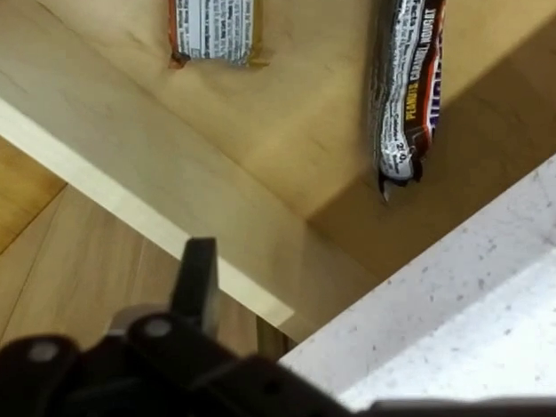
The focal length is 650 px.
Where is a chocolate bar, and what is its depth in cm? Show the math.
Pixel: (409, 51)
Edges: (371, 49), (440, 54)
Apparent size = √((440 − 371)² + (54 − 49)²) = 69 px
Actual size ≈ 3.2 cm
Distance = focal length × actual size ÷ apparent size = 650 × 3.2 ÷ 69 = 30.1 cm
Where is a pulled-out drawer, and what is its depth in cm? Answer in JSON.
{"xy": [97, 148], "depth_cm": 26.3}
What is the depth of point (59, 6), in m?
0.307
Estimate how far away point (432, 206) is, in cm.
36.8
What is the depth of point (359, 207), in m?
0.370
